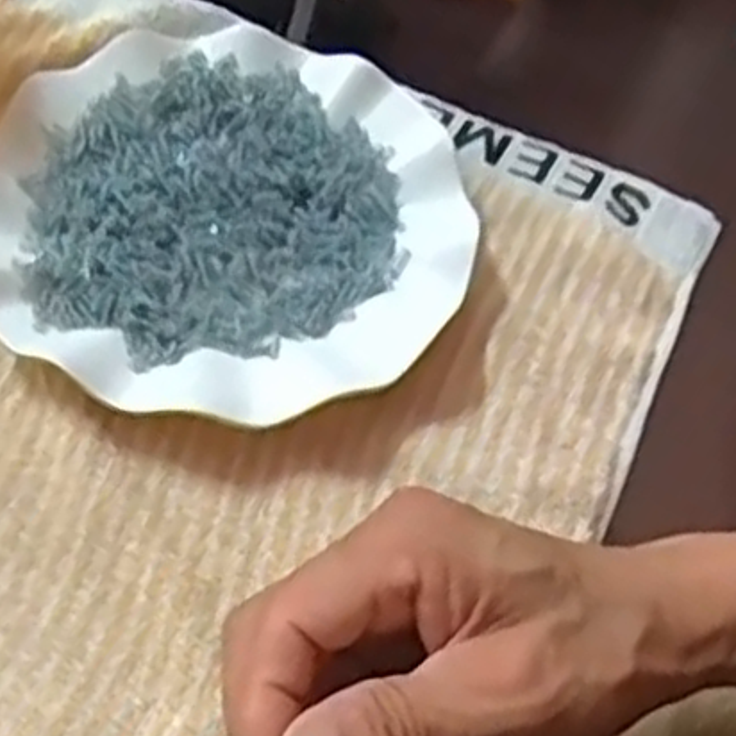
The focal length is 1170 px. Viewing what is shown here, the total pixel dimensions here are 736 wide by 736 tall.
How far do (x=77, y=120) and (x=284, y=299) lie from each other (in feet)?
0.363

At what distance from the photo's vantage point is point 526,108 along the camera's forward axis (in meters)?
1.367

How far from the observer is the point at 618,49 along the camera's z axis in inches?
51.71

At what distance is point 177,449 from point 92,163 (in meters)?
0.123

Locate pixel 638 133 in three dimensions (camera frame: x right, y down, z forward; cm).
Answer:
(30.5, -26.6, 137.6)

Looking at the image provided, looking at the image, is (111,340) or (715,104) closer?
(111,340)

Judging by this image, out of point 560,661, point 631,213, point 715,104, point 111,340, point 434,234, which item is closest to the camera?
point 560,661

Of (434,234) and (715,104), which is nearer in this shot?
(434,234)

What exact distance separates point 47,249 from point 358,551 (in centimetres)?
18.3

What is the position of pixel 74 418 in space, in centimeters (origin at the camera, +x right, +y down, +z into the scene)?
(-10.0, 1.7, 38.9)

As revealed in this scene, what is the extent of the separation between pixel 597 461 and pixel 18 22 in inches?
12.08

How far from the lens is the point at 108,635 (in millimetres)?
356

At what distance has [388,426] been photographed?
40.9cm

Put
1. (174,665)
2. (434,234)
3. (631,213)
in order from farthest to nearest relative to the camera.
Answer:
1. (631,213)
2. (434,234)
3. (174,665)

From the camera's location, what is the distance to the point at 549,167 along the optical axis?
0.498 meters

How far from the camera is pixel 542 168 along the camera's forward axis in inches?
19.58

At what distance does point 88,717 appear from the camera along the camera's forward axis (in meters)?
0.341

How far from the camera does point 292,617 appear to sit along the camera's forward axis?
11.54 inches

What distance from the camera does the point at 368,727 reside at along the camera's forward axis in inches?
11.28

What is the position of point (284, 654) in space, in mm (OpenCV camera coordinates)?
(-21, 72, 291)

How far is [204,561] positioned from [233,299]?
4.03 inches

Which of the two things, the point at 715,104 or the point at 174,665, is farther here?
the point at 715,104
